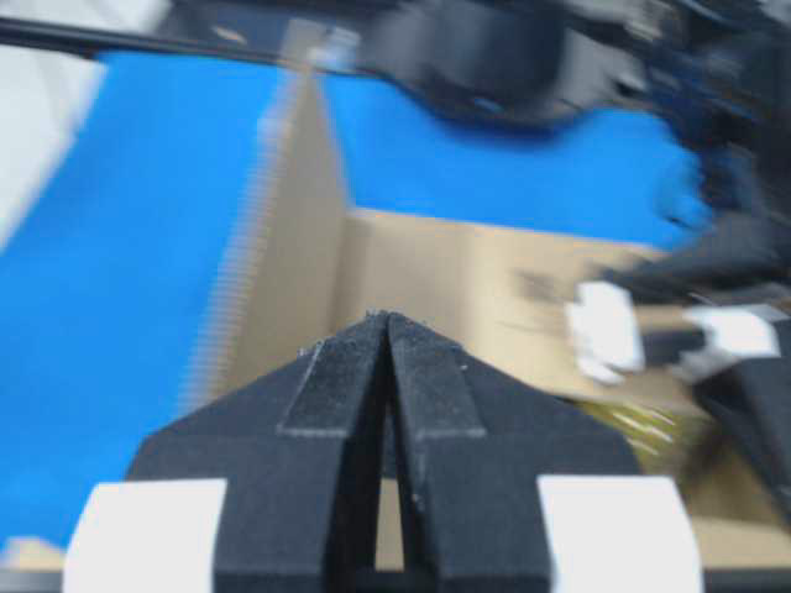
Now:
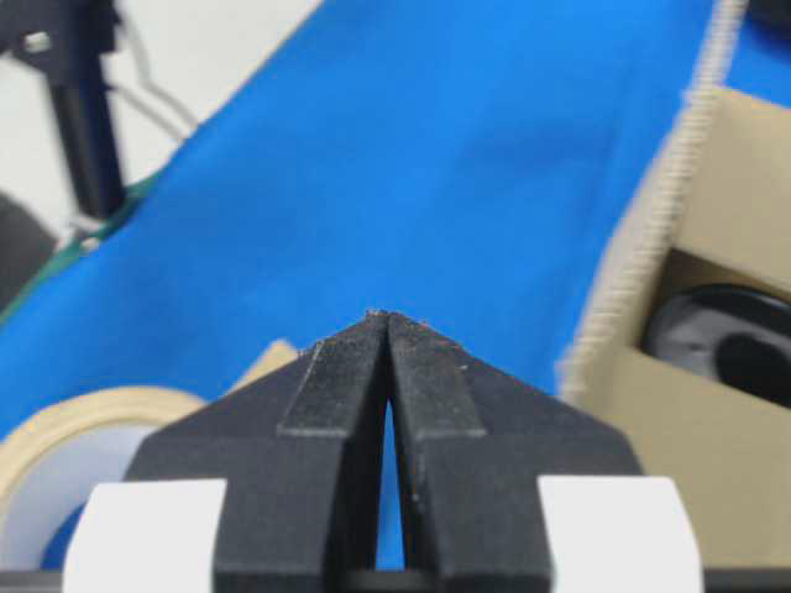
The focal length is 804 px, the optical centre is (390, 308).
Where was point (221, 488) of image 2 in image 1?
on the gripper
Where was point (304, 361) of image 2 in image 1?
on the gripper
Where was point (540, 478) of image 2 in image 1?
on the gripper
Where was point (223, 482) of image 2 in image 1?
on the gripper
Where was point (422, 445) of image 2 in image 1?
on the gripper
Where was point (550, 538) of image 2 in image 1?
on the gripper
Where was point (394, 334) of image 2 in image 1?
on the gripper
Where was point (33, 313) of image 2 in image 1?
out of view
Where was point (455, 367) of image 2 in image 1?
on the gripper
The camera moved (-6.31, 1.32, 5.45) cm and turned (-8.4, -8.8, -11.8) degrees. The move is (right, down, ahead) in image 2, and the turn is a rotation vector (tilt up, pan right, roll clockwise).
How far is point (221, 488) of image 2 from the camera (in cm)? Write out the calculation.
Same point in image 1: it moves with the camera, so can't triangulate
Depth by eye: about 8.4 cm
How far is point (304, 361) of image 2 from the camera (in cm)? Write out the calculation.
Same point in image 1: it moves with the camera, so can't triangulate
Depth by eye: about 12.8 cm
